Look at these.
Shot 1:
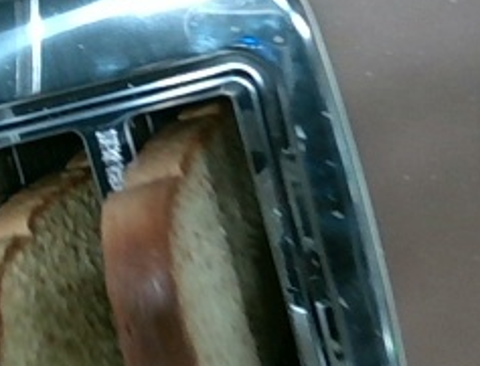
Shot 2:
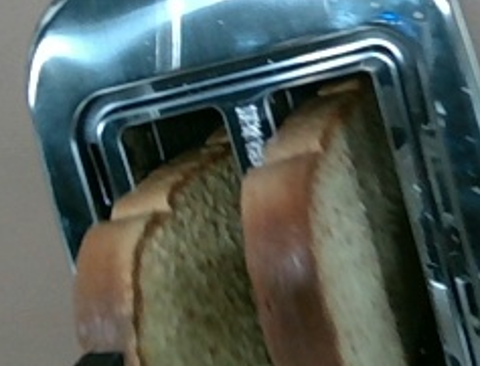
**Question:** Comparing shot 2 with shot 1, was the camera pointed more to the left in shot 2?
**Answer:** yes

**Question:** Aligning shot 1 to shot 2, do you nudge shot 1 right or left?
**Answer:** right

